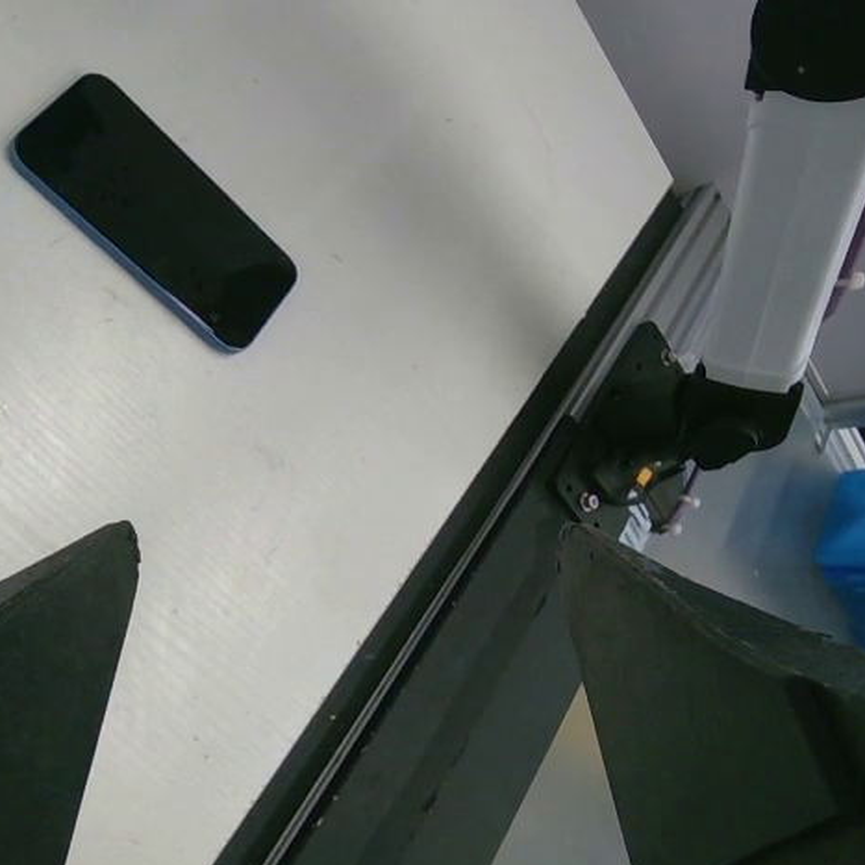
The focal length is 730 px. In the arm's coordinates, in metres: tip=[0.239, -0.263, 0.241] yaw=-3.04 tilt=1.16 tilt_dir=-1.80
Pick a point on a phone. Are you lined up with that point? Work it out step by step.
Phone: at (93, 152)
Where the gripper would land if lowered vertically: (56, 557)
Offset right in the picture: about 0.001 m
Offset up in the picture: about 0.195 m
Picture right, in the arm's axes = (cos(yaw), sin(yaw)) = (cos(-3.04), sin(-3.04)) = (-0.995, -0.101)
Picture up, in the arm's axes = (-sin(yaw), cos(yaw)) = (0.101, -0.995)
Move = offset right * picture right + offset up * picture up = 0.001 * (-0.995, -0.101) + 0.195 * (0.101, -0.995) = (0.019, -0.194) m
Target = tip + move = (0.239, -0.263) + (0.019, -0.194) = (0.258, -0.457) m
Length of the move = sqrt(0.019^2 + (-0.194)^2) = 0.195 m
Lined up (within 0.02 m)? 0.195 >= 0.02, so no
